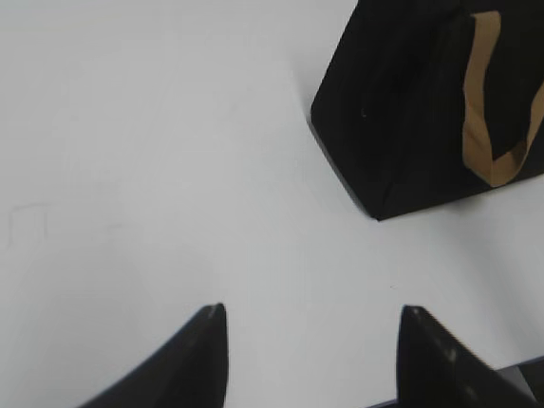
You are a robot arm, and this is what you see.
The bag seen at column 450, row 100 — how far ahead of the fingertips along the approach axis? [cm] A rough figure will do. 27 cm.
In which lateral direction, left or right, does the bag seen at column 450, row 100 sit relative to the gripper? Right.
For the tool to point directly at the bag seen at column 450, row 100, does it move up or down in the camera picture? Up.
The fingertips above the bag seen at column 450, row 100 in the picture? No.
